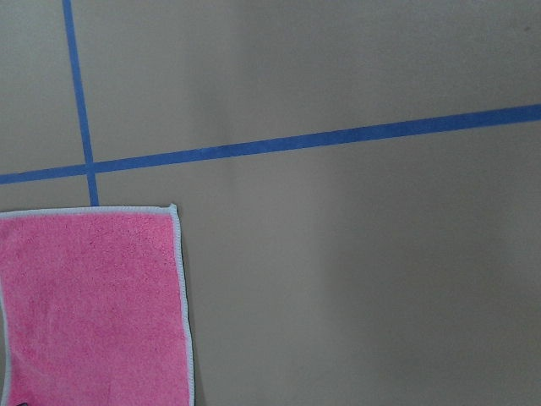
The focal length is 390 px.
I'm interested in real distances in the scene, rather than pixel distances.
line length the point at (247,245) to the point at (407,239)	12.7 cm.
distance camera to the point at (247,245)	32.6 cm.
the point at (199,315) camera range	34.9 cm.
